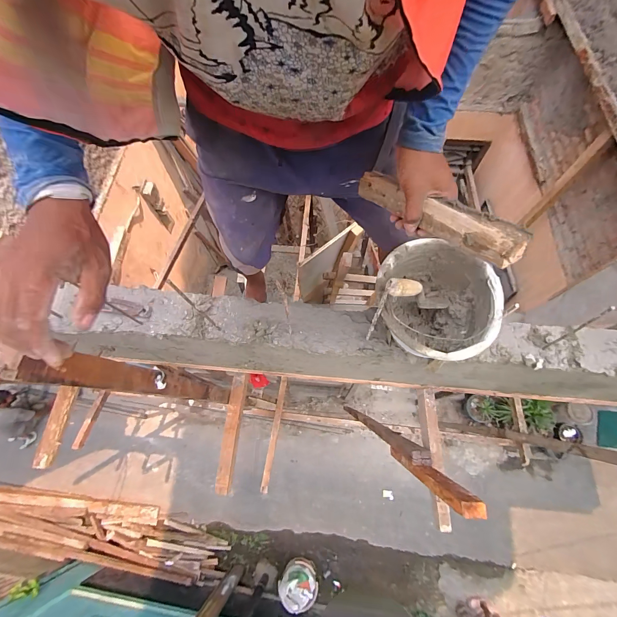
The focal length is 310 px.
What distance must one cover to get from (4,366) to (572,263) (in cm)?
244.1

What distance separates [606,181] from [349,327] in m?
1.923

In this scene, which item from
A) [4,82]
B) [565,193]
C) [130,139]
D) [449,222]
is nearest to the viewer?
[4,82]

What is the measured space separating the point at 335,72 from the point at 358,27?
0.174 ft

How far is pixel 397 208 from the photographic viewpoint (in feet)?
1.515

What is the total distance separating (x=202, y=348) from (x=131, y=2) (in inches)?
28.84

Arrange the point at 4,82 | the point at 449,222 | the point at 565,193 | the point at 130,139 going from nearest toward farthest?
the point at 4,82
the point at 449,222
the point at 130,139
the point at 565,193

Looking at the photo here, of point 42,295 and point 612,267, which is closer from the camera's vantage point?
point 42,295

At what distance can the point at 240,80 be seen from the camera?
0.270 meters

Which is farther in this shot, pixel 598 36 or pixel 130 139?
pixel 598 36

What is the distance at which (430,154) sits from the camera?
1.307 feet

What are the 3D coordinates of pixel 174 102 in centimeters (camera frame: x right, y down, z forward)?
(-21.5, -33.2, 49.3)

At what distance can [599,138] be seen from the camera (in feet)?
4.998

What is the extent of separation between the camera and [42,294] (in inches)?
10.42

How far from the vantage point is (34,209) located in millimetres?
288

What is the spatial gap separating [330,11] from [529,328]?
78.8 centimetres

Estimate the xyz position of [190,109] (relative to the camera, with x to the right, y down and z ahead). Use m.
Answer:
(-0.197, -0.332, 0.512)

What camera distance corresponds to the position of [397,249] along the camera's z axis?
0.649m

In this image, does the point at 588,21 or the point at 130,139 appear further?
the point at 588,21

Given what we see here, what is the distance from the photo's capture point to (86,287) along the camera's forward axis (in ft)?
0.966

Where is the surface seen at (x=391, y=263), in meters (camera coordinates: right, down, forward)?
(0.172, -0.094, 0.639)

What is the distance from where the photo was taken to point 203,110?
47.1cm

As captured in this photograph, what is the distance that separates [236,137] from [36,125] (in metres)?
0.310
